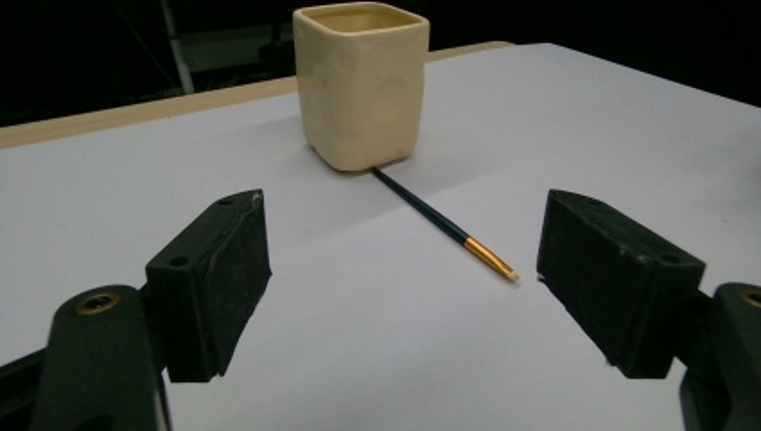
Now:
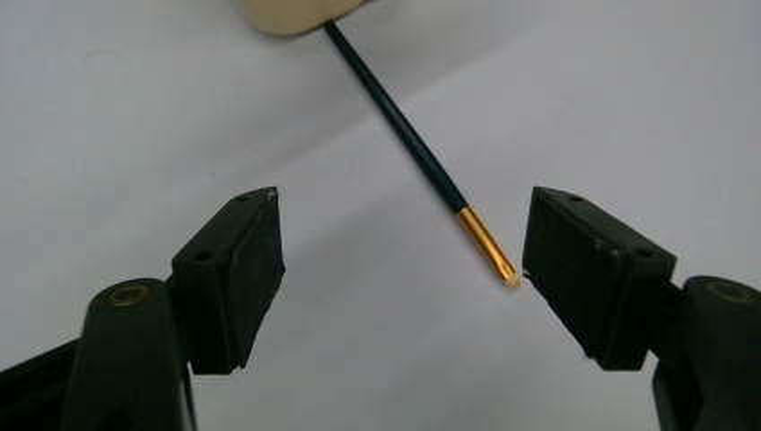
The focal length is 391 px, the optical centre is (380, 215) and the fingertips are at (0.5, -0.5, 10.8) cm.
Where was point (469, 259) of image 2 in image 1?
[475, 269]
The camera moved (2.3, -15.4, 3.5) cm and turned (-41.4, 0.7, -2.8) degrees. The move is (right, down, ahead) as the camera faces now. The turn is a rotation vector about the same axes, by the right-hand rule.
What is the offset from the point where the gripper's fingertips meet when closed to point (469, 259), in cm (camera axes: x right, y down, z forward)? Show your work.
Match in image 1: (475, 269)
Lens distortion: small
With the camera's turn undone = (475, 269) rotated by (41.4, -0.7, 2.8) degrees = (491, -38)
Shift in y = -38 − 259 = -297 px
Pixels from centre = -38 − 215 = -253 px
Depth = (focal length × move down − pixels from centre × move ahead) ÷ shift = (391 × (-15.4) − (-253) × 3.5) ÷ (-297) = (-6021.4 − (-885.5)) ÷ (-297) = -5135.9 ÷ (-297) = 17.3 cm
Right of the camera = (x − centre x) × depth ÷ focal length = (469 − 380) × 17.3 ÷ 391 = 3.9 cm
Down from the camera = (y − centre y) × depth ÷ focal length = (259 − 215) × 17.3 ÷ 391 = 1.9 cm
From the fingertips = (right, down, depth) − fingertips = (3.9, 1.9, 17.3) − (0.5, -0.5, 10.8) = (3.4, 2.4, 6.5) cm
Would closing now pinch that exact spot? no
